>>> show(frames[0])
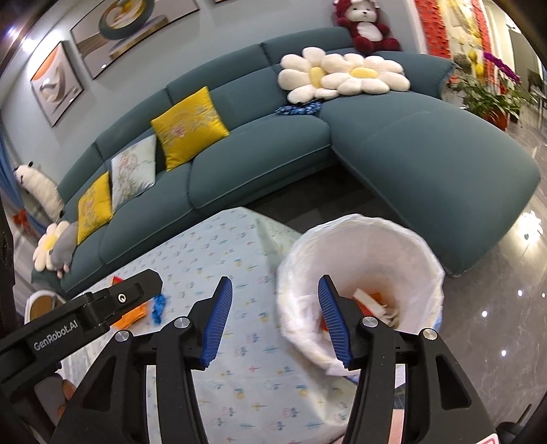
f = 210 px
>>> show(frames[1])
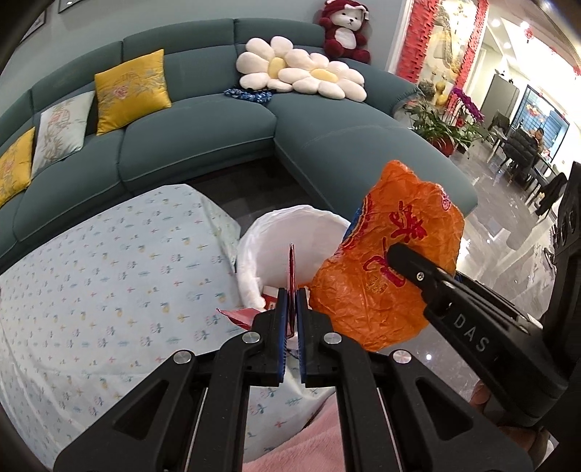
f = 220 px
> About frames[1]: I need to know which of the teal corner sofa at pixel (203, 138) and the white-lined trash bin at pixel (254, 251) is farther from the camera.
teal corner sofa
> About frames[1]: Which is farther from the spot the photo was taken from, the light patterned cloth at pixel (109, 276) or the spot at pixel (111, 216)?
spot at pixel (111, 216)
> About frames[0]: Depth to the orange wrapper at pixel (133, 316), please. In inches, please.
15
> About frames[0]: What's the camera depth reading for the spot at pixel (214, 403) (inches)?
10
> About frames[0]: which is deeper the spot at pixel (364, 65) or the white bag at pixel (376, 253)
spot at pixel (364, 65)
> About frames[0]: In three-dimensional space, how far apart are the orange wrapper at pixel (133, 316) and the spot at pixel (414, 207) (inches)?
29
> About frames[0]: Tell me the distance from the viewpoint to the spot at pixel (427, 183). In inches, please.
17
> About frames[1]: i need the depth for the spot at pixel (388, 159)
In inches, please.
28
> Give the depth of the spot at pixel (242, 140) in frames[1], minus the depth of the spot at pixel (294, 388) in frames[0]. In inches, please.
25
